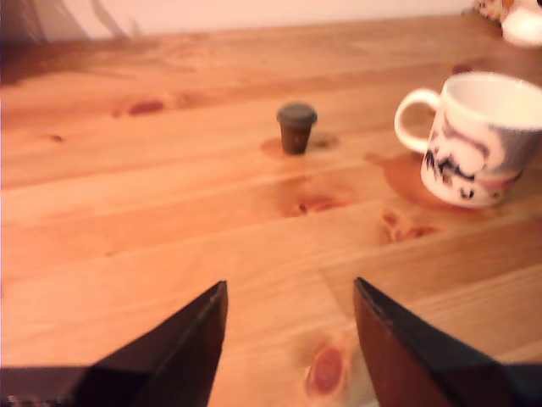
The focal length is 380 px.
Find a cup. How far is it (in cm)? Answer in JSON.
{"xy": [480, 146], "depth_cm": 27.3}
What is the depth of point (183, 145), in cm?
36.2
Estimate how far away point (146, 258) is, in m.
0.262
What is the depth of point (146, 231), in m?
0.280
